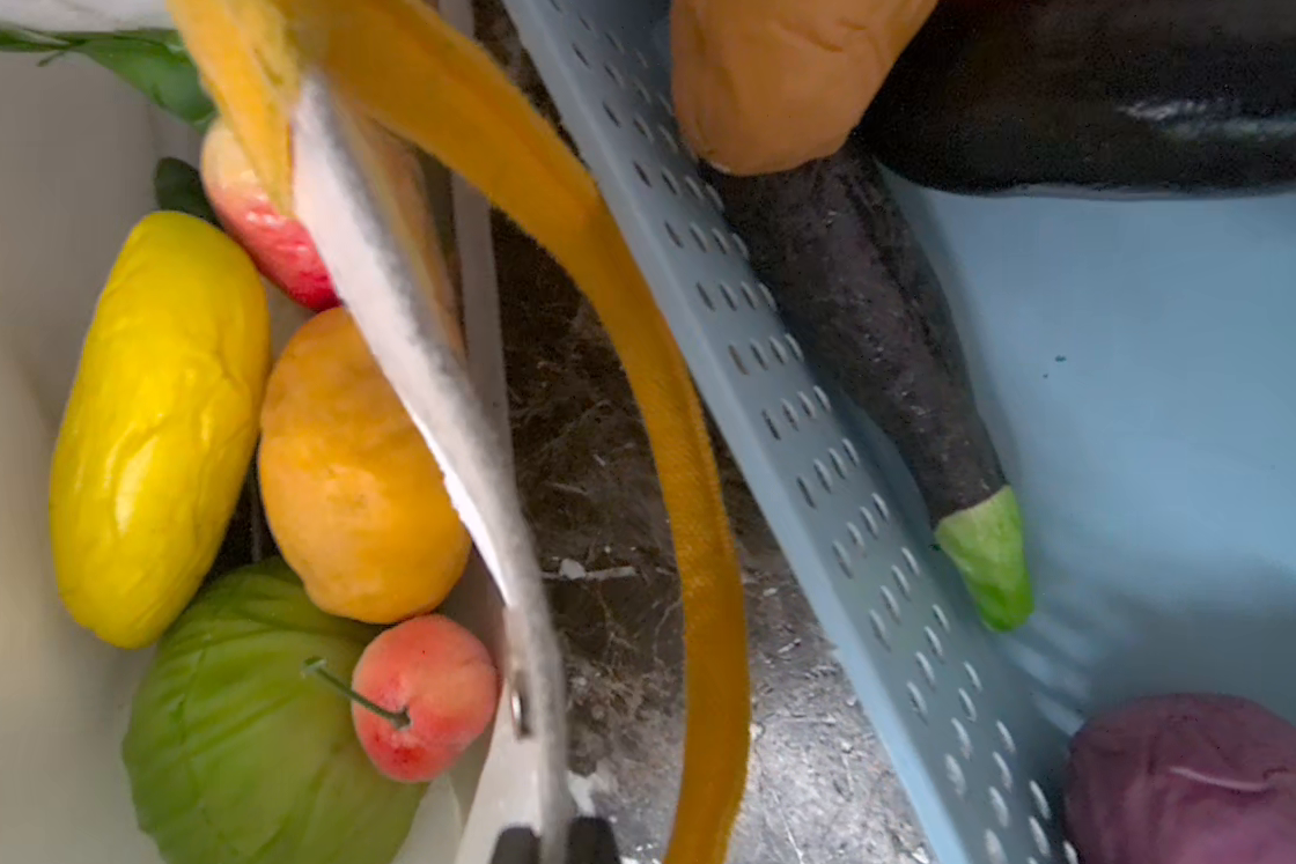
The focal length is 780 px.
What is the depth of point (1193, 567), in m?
0.185
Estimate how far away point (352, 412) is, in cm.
20.3
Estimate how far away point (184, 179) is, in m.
0.225
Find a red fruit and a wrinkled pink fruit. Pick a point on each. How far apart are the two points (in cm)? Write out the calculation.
Red fruit: at (431, 680), depth ≈ 21.8 cm
Wrinkled pink fruit: at (1209, 800), depth ≈ 15.1 cm
Gap across the image ≈ 16.3 cm
Depth gap = 21.8 − 15.1 = 6.7 cm
Straight-line distance = √(gap across the image² + depth gap²) = √(16.3² + 6.7²) = 17.6 cm
